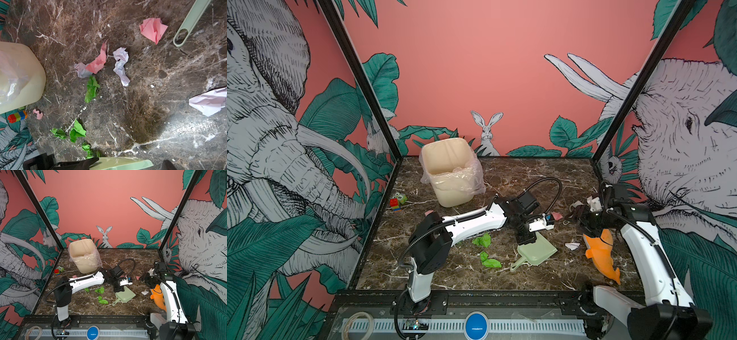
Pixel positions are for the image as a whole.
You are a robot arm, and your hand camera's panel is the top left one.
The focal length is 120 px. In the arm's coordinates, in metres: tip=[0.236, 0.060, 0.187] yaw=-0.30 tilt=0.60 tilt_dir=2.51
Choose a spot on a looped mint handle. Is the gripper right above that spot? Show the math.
Looped mint handle: pixel (191, 16)
Where the gripper would land: (172, 102)
Offset right in the image ≈ 0.014 m
Offset up in the image ≈ 0.135 m
Image right, in the arm's axes = (cos(yaw), sin(yaw)) = (cos(-0.30), sin(-0.30)) = (0.955, -0.296)
Image up, in the arm's axes = (-sin(yaw), cos(yaw)) = (0.296, 0.955)
Move = offset right · image right + offset up · image up = 0.014 · (0.955, -0.296) + 0.135 · (0.296, 0.955) = (0.053, 0.125) m
Goal = tip + move = (0.236, 0.060) + (0.053, 0.125) = (0.289, 0.185) m
Distance to move = √(0.053² + 0.125²) = 0.136 m
Lined up (within 0.02 m)? 0.136 ≥ 0.02, so no
